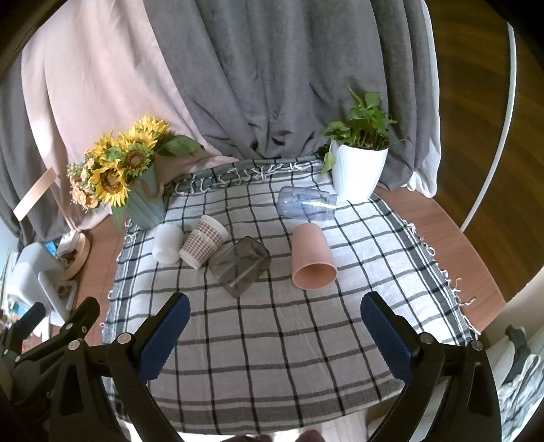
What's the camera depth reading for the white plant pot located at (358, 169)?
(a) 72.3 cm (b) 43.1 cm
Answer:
b
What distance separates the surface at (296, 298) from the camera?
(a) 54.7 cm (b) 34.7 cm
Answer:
b
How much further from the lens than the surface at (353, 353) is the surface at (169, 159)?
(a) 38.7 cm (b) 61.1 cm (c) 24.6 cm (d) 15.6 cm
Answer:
c
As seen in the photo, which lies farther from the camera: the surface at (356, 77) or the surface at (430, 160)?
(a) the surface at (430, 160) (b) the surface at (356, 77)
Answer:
a
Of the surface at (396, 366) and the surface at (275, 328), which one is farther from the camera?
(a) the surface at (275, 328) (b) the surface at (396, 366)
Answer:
a
